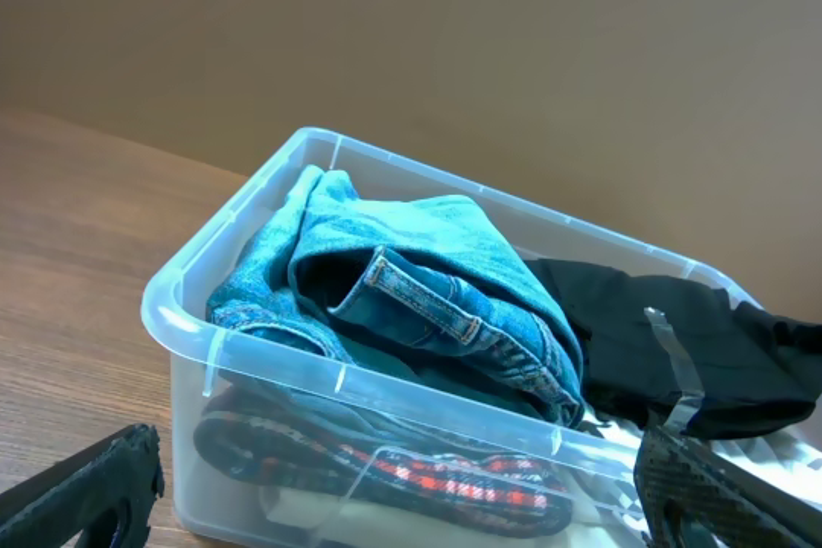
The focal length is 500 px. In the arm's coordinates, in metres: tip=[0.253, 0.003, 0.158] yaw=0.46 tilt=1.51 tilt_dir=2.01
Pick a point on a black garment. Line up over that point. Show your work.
Black garment: pixel (705, 350)
Going straight down, the gripper lands: below the picture
Offset right in the picture: about 0.211 m
Offset up in the picture: about 0.171 m
Picture right, in the arm's axes = (cos(yaw), sin(yaw)) = (cos(0.46), sin(0.46)) = (0.896, 0.444)
Picture up, in the arm's axes = (-sin(yaw), cos(yaw)) = (-0.444, 0.896)
Move = offset right * picture right + offset up * picture up = 0.211 * (0.896, 0.444) + 0.171 * (-0.444, 0.896) = (0.113, 0.247) m
Goal = tip + move = (0.253, 0.003) + (0.113, 0.247) = (0.366, 0.250) m
Distance to move = sqrt(0.113^2 + 0.247^2) = 0.272 m
Lined up to begin with (within 0.02 m)? 0.272 >= 0.02, so no
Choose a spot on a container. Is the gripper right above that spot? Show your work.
Container: pixel (181, 305)
Going straight down, the gripper lands: below the picture
Offset right in the picture: about -0.068 m
Offset up in the picture: about 0.084 m
Picture right, in the arm's axes = (cos(yaw), sin(yaw)) = (cos(0.46), sin(0.46)) = (0.896, 0.444)
Picture up, in the arm's axes = (-sin(yaw), cos(yaw)) = (-0.444, 0.896)
Move = offset right * picture right + offset up * picture up = -0.068 * (0.896, 0.444) + 0.084 * (-0.444, 0.896) = (-0.098, 0.045) m
Goal = tip + move = (0.253, 0.003) + (-0.098, 0.045) = (0.155, 0.048) m
Distance to move = sqrt((-0.098)^2 + 0.045^2) = 0.108 m
Lined up (within 0.02 m)? 0.108 >= 0.02, so no
